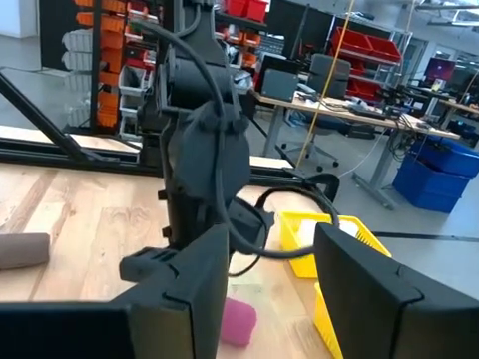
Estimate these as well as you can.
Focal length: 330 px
The alignment correction needed for the brown roll in the gripper's frame is 28.4 centimetres to the left and 15.2 centimetres down.
Along the tool axis, the brown roll sits beyond the tool tip by 22.5 centimetres.
